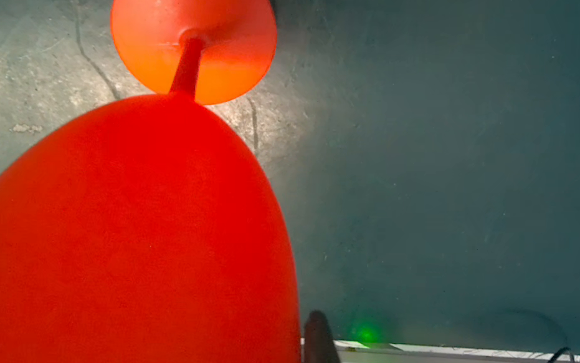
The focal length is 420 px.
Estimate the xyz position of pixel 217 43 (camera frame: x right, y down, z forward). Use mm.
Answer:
(-31, -55, 171)

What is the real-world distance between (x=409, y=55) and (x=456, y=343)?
21.0cm

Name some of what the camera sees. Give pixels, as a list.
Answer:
- red wine glass (109, 272)

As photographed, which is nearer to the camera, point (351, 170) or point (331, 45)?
point (331, 45)

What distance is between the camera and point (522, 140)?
9.54 inches

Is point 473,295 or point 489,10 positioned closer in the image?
point 489,10

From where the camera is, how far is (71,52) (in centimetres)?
19.7

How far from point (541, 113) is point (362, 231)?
0.120 m

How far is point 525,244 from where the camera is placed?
0.283 metres

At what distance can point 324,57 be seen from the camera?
208 millimetres

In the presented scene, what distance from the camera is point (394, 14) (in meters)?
0.199

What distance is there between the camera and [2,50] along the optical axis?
19.4 cm

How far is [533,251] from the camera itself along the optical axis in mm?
287

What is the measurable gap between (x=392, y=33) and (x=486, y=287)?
0.184m

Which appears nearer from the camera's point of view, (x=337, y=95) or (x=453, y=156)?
(x=337, y=95)

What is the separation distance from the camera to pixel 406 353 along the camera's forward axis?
33.0cm

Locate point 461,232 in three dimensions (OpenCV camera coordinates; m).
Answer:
(0.108, 0.027, 0.274)
